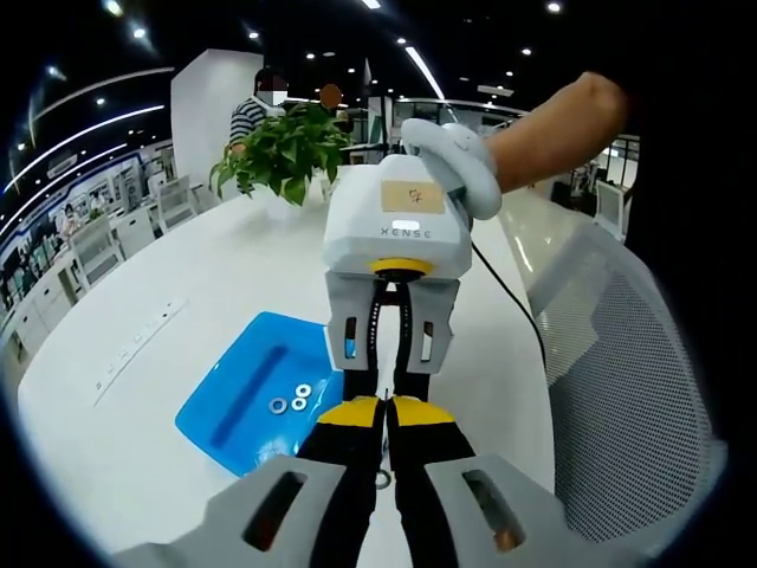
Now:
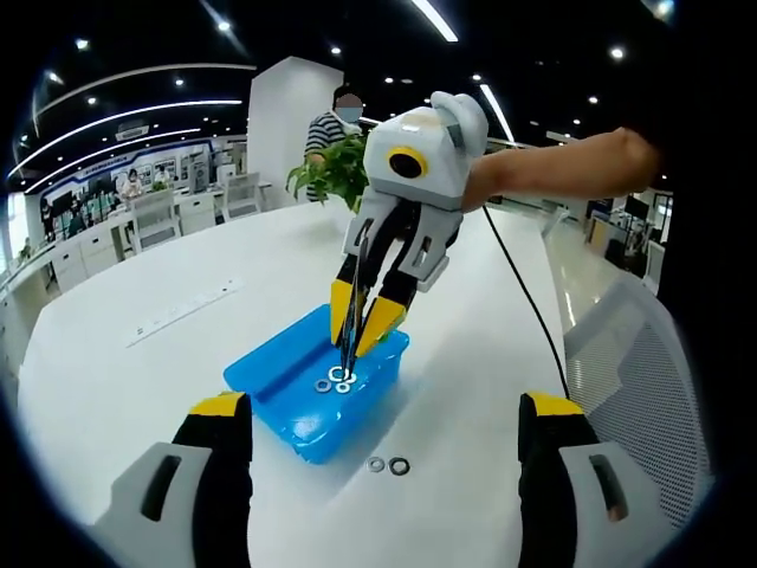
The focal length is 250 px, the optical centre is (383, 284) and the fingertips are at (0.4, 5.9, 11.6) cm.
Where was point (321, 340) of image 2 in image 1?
[266, 351]
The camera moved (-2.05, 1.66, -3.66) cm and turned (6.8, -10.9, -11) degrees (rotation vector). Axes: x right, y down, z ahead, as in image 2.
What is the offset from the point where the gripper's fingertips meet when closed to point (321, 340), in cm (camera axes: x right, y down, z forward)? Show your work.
Match in image 1: (266, 351)
Lens distortion: too large to triangulate
Depth by eye ≈ 31.0 cm
Right of the camera ≈ -8.1 cm
Down from the camera ≈ 7.1 cm
From the fingertips = (right, down, depth) - fingertips = (-8.1, 7.1, 31.0) - (0.4, 5.9, 11.6) = (-8.5, 1.2, 19.4) cm
Between the fingers? no
